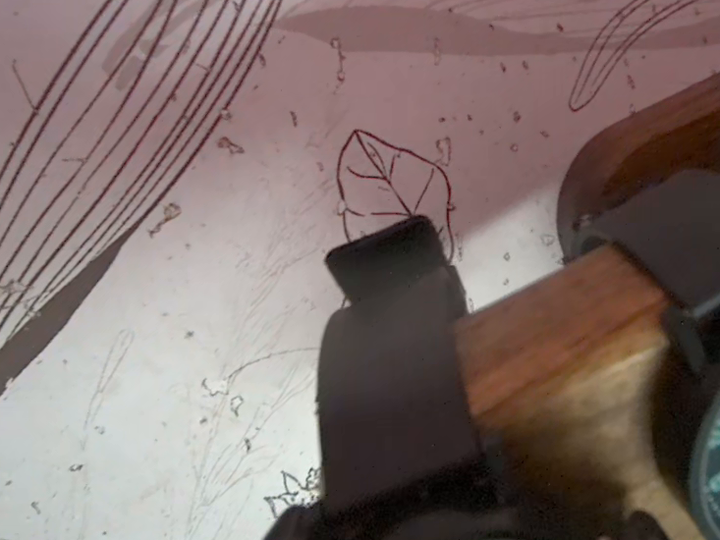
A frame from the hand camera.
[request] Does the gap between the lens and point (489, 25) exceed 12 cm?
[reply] yep
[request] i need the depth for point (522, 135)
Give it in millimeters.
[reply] around 165 mm
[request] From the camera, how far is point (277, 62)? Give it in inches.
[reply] around 6.4 in
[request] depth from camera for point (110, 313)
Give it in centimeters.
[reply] around 17.8 cm
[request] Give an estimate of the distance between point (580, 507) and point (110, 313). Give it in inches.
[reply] around 5.0 in
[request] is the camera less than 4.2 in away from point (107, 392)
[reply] nope
